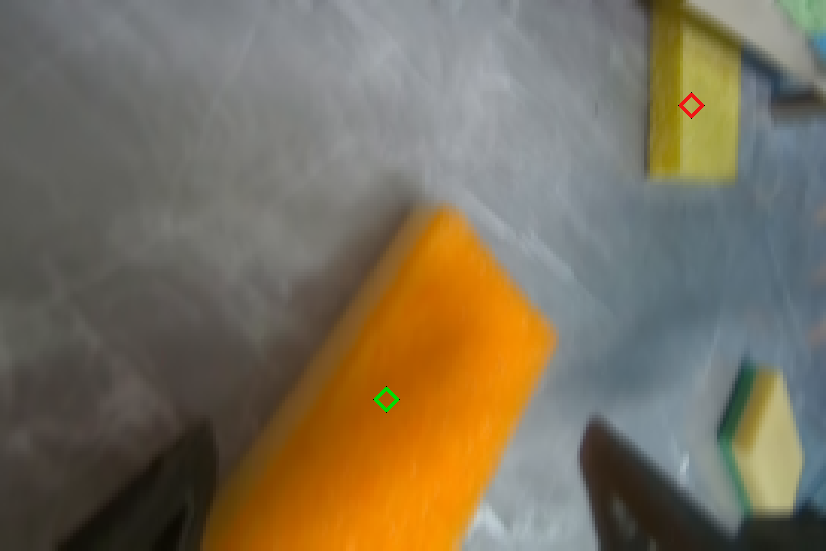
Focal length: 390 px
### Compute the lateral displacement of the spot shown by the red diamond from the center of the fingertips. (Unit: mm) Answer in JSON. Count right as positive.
{"right_mm": 156}

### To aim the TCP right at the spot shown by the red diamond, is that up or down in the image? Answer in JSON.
{"answer": "up"}

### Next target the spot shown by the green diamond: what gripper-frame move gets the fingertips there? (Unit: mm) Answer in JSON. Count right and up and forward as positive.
{"right_mm": -2, "up_mm": 2, "forward_mm": 11}

